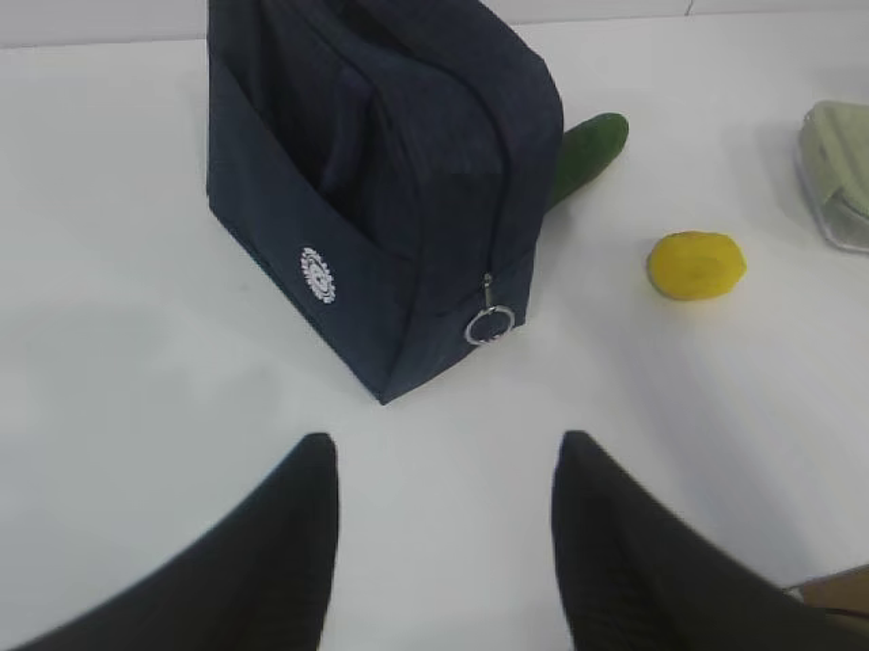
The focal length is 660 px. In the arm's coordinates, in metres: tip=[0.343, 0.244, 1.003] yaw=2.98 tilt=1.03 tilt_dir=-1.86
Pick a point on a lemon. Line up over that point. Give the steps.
Lemon: at (697, 266)
Spot straight below the gripper: below the picture
Gap right in the picture ≈ 0.188 m
Gap up in the picture ≈ 0.220 m
Picture right, in the arm's axes = (cos(yaw), sin(yaw)) = (cos(2.98), sin(2.98)) = (-0.987, 0.161)
Picture up, in the arm's axes = (-sin(yaw), cos(yaw)) = (-0.161, -0.987)
Move = gap right × picture right + gap up × picture up = 0.188 × (-0.987, 0.161) + 0.220 × (-0.161, -0.987) = (-0.221, -0.187) m
Target = tip + move = (0.343, 0.244) + (-0.221, -0.187) = (0.122, 0.057) m
Distance to move = √((-0.221)² + (-0.187)²) = 0.289 m
Lined up before moving (within 0.02 m)? 0.289 ≥ 0.02, so no
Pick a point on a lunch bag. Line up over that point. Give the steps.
Lunch bag: at (393, 164)
Spot straight below the gripper: below the picture
Gap right in the picture ≈ -0.010 m
Gap up in the picture ≈ 0.136 m
Picture right, in the arm's axes = (cos(yaw), sin(yaw)) = (cos(2.98), sin(2.98)) = (-0.987, 0.161)
Picture up, in the arm's axes = (-sin(yaw), cos(yaw)) = (-0.161, -0.987)
Move = gap right × picture right + gap up × picture up = -0.010 × (-0.987, 0.161) + 0.136 × (-0.161, -0.987) = (-0.012, -0.136) m
Target = tip + move = (0.343, 0.244) + (-0.012, -0.136) = (0.331, 0.108) m
Distance to move = √((-0.012)² + (-0.136)²) = 0.137 m
Lined up before moving (within 0.02 m)? 0.137 ≥ 0.02, so no
